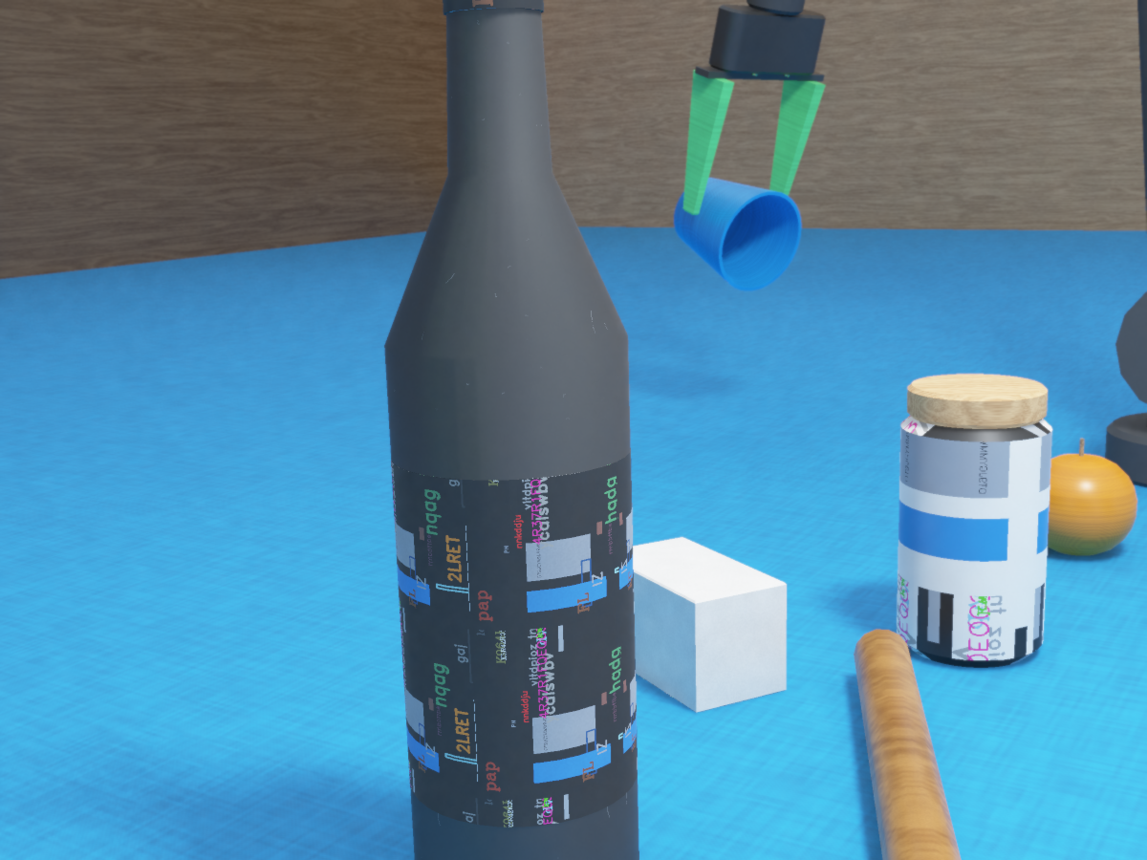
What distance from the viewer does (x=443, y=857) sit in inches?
16.99

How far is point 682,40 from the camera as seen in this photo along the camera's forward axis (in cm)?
381.7

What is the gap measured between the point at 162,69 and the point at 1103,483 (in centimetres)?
288.6

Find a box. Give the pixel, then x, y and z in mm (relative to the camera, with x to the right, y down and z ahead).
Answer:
[707,625], at (58, 85, 589)

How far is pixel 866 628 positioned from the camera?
27.24 inches

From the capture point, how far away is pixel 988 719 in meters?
0.581

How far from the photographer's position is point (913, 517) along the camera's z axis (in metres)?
0.637

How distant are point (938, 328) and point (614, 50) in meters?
2.419

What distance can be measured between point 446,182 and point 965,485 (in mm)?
313

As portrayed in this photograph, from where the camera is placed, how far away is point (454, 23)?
39.8 cm

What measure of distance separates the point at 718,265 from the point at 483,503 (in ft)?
2.483

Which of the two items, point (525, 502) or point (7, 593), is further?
point (7, 593)

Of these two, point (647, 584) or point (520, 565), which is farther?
point (647, 584)

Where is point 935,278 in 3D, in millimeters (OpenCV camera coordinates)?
(623, -261, 2346)

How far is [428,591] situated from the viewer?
0.413 meters

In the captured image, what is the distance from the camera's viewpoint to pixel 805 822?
498mm

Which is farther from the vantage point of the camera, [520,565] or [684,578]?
[684,578]

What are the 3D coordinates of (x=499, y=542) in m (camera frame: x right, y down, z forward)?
(-0.022, 0.033, 0.400)
